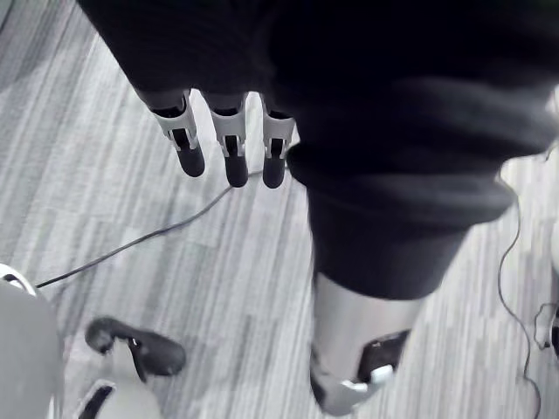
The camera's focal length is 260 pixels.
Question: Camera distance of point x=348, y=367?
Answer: 10 centimeters

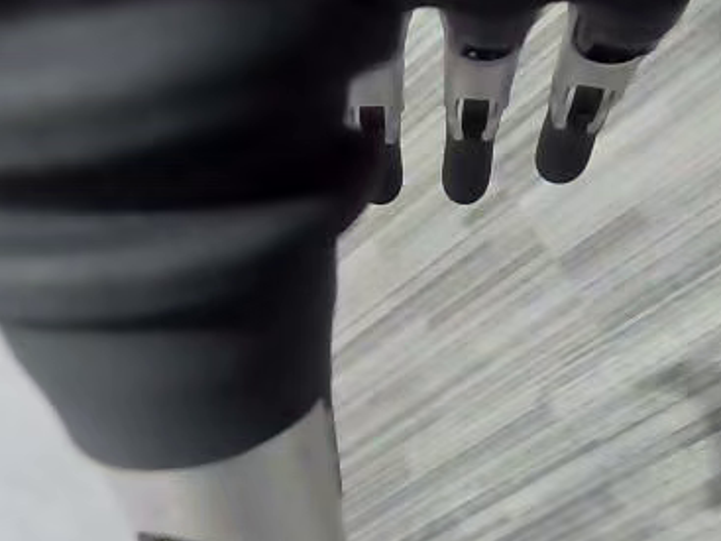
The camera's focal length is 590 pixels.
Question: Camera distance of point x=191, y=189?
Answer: 5 centimeters

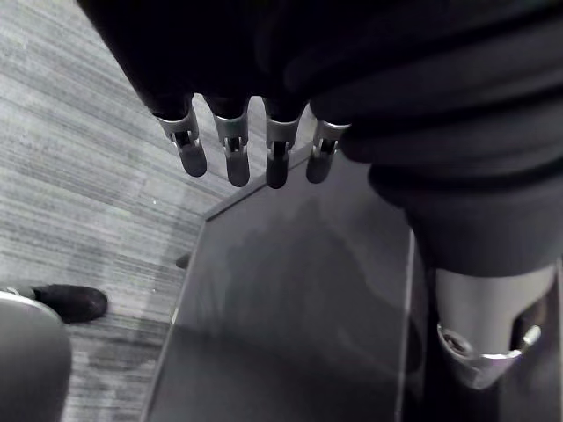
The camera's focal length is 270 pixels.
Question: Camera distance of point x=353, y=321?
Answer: 12 centimeters

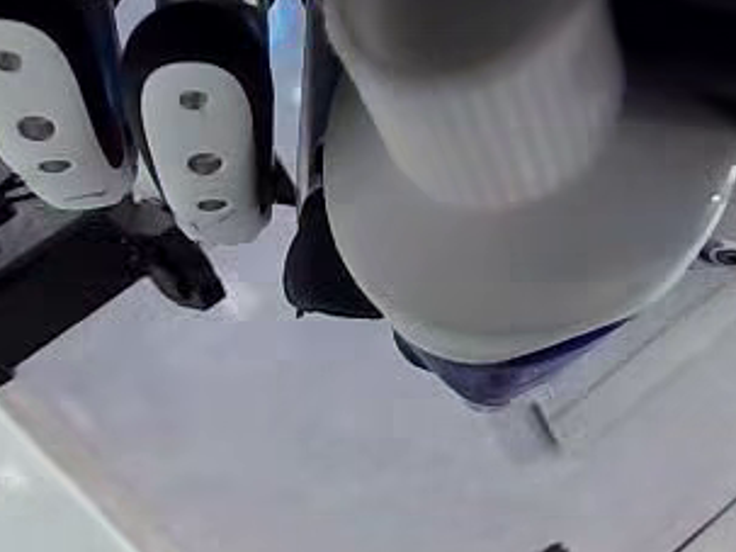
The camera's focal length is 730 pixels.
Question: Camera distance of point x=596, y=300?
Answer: 7 centimeters

